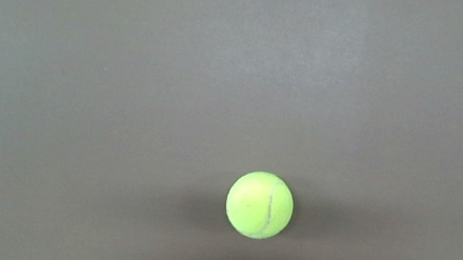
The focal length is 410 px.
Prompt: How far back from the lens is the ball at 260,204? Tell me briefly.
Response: The depth of the ball at 260,204 is 382mm.

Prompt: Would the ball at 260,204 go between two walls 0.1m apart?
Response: yes

